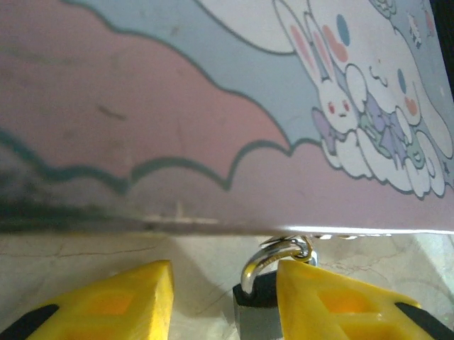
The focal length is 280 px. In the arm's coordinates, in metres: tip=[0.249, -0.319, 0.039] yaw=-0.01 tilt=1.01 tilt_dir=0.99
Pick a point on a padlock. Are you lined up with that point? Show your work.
Padlock: pixel (257, 320)
Where the gripper would land if lowered straight down: (191, 275)
Gap right in the image ≈ 0.015 m
Gap up in the image ≈ -0.015 m
Image right, in the arm's axes = (cos(yaw), sin(yaw)) = (cos(-0.01), sin(-0.01)) = (1.000, -0.010)
Image up, in the arm's axes = (-sin(yaw), cos(yaw)) = (0.010, 1.000)
Move = gap right × image right + gap up × image up = 0.015 × (1.000, -0.010) + (-0.015) × (0.010, 1.000) = (0.015, -0.015) m
New position = tip + move = (0.249, -0.319) + (0.015, -0.015) = (0.264, -0.334) m
Length of the move = √(0.015² + (-0.015)²) = 0.021 m
Lined up (within 0.02 m)? 0.021 ≥ 0.02, so no
